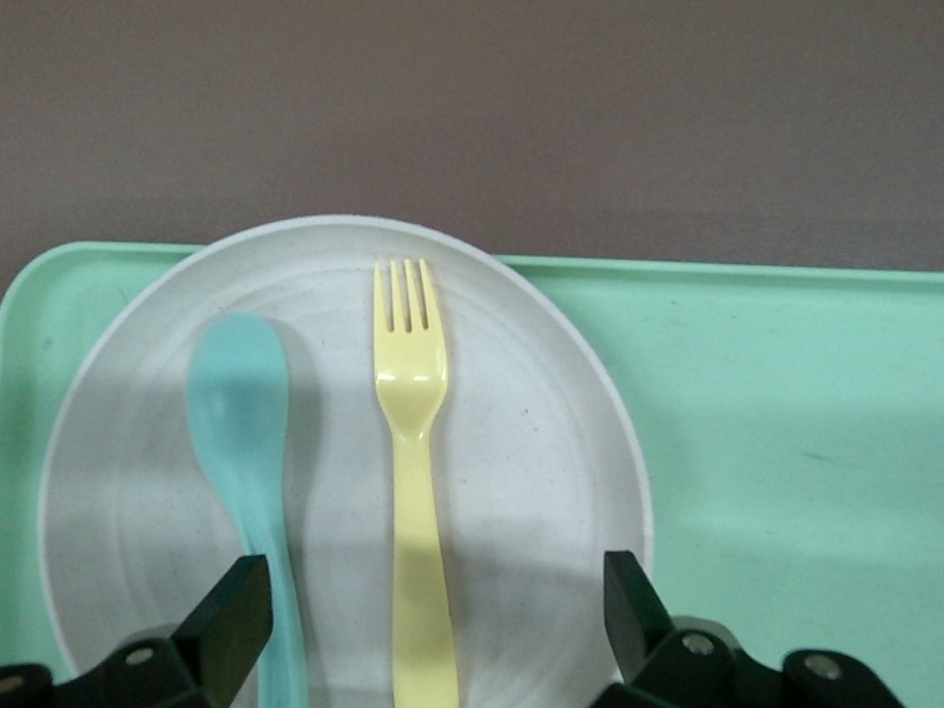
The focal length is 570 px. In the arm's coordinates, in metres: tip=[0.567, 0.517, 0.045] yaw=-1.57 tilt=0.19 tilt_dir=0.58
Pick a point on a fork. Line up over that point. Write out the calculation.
Fork: pixel (410, 368)
Where the gripper would land: (454, 532)
Error right in the image ≈ -0.013 m
Error up in the image ≈ 0.057 m
Image right, in the arm's axes = (cos(yaw), sin(yaw)) = (cos(-1.57), sin(-1.57)) = (0.001, -1.000)
Image up, in the arm's axes = (-sin(yaw), cos(yaw)) = (1.000, 0.001)
Move = error right × image right + error up × image up = -0.013 × (0.001, -1.000) + 0.057 × (1.000, 0.001) = (0.057, 0.013) m
Target = tip + move = (0.567, 0.517) + (0.057, 0.013) = (0.624, 0.530) m
Distance to move = √(0.057² + 0.013²) = 0.058 m
Lined up already (within 0.02 m)? 0.058 ≥ 0.02, so no
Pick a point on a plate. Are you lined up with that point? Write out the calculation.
Plate: pixel (542, 486)
Where the gripper would land: (454, 532)
Error right in the image ≈ 0.030 m
Error up in the image ≈ 0.017 m
Image right, in the arm's axes = (cos(yaw), sin(yaw)) = (cos(-1.57), sin(-1.57)) = (0.001, -1.000)
Image up, in the arm's axes = (-sin(yaw), cos(yaw)) = (1.000, 0.001)
Move = error right × image right + error up × image up = 0.030 × (0.001, -1.000) + 0.017 × (1.000, 0.001) = (0.017, -0.030) m
Target = tip + move = (0.567, 0.517) + (0.017, -0.030) = (0.584, 0.487) m
Distance to move = √(0.017² + (-0.030)²) = 0.034 m
Lined up (within 0.02 m)? 0.034 ≥ 0.02, so no
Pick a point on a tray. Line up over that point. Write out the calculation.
Tray: pixel (782, 390)
Where the gripper would land: (454, 532)
Error right in the image ≈ 0.113 m
Error up in the image ≈ 0.048 m
Image right, in the arm's axes = (cos(yaw), sin(yaw)) = (cos(-1.57), sin(-1.57)) = (0.001, -1.000)
Image up, in the arm's axes = (-sin(yaw), cos(yaw)) = (1.000, 0.001)
Move = error right × image right + error up × image up = 0.113 × (0.001, -1.000) + 0.048 × (1.000, 0.001) = (0.048, -0.113) m
Target = tip + move = (0.567, 0.517) + (0.048, -0.113) = (0.615, 0.404) m
Distance to move = √(0.048² + (-0.113)²) = 0.123 m
Lined up already (within 0.02 m)? 0.123 ≥ 0.02, so no
